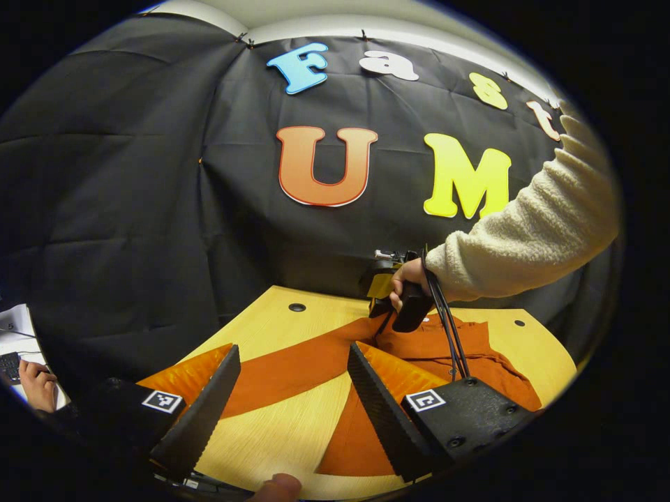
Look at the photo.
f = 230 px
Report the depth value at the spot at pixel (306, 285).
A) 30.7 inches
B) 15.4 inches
A) 30.7 inches
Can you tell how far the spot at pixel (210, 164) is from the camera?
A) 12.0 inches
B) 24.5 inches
B) 24.5 inches
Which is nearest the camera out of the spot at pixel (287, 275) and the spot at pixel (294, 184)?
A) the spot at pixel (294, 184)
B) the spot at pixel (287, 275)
A) the spot at pixel (294, 184)
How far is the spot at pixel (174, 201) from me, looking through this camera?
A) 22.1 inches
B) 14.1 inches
A) 22.1 inches
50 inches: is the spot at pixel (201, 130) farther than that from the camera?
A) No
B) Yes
A) No
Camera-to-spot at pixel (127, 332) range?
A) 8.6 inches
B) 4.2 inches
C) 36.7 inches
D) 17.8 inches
D) 17.8 inches
